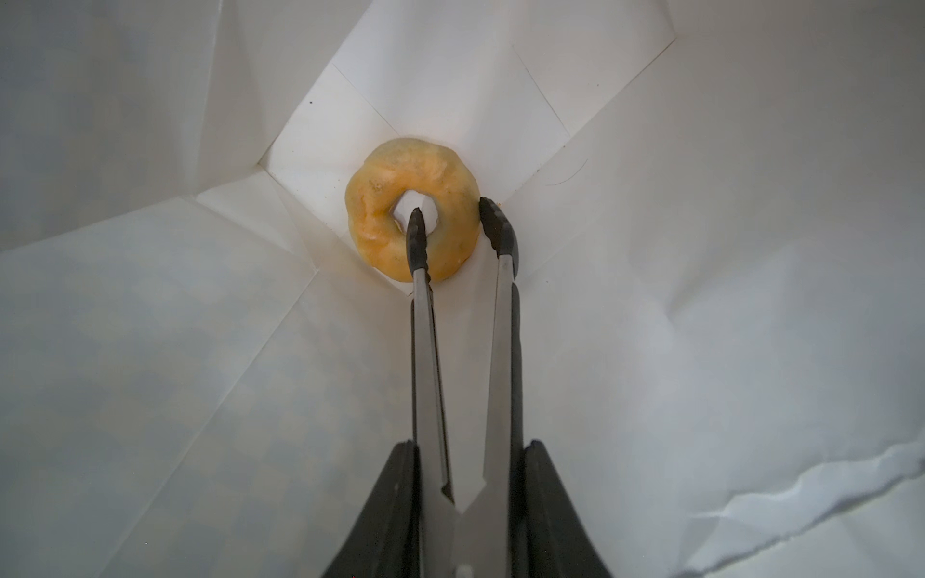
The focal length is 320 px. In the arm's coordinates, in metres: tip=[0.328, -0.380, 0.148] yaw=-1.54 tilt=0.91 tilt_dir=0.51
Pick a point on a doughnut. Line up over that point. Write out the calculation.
Doughnut: pixel (409, 163)
Spot straight below the gripper: (465, 466)
Error right in the image ≈ -0.057 m
Error up in the image ≈ 0.140 m
Image right, in the arm's axes = (cos(yaw), sin(yaw)) = (cos(-1.54), sin(-1.54)) = (0.031, -1.000)
Image up, in the arm's axes = (-sin(yaw), cos(yaw)) = (1.000, 0.031)
Move = error right * image right + error up * image up = -0.057 * (0.031, -1.000) + 0.140 * (1.000, 0.031) = (0.138, 0.061) m
Goal = tip + move = (0.328, -0.380) + (0.138, 0.061) = (0.466, -0.319) m
Distance to move = sqrt(0.138^2 + 0.061^2) = 0.151 m
Already lined up (within 0.02 m)? 0.151 >= 0.02, so no
